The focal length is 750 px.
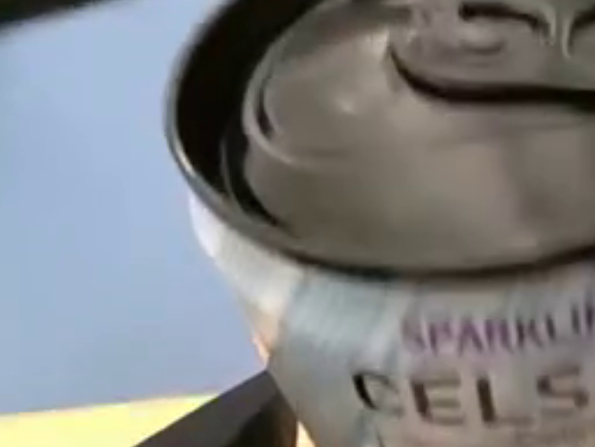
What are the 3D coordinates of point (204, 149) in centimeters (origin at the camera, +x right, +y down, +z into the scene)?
(-0.8, -0.7, 7.8)

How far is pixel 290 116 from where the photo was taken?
8.0 centimetres

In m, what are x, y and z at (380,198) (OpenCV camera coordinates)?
(0.008, -0.002, 0.070)

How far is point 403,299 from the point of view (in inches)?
2.37

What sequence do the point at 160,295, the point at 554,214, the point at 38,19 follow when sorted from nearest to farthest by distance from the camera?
1. the point at 554,214
2. the point at 160,295
3. the point at 38,19

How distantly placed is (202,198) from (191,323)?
8.09 inches

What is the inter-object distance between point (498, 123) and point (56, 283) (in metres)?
0.260

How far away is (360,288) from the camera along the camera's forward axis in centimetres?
6.2

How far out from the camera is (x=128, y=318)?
0.282 meters

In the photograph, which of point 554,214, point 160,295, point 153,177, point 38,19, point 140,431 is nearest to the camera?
point 554,214

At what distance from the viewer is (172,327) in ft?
0.892

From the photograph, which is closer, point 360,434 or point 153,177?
point 360,434

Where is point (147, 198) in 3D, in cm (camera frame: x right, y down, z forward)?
(-5.7, -0.9, 32.3)

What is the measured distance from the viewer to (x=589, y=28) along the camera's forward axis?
0.249ft

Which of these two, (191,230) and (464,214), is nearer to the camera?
(464,214)

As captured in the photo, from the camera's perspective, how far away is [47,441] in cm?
22.1

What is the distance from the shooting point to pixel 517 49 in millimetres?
75

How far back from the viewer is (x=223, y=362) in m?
0.255

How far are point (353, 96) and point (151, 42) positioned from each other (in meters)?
0.337

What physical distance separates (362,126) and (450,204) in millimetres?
14

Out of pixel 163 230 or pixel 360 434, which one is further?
pixel 163 230

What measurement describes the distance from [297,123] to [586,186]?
30mm
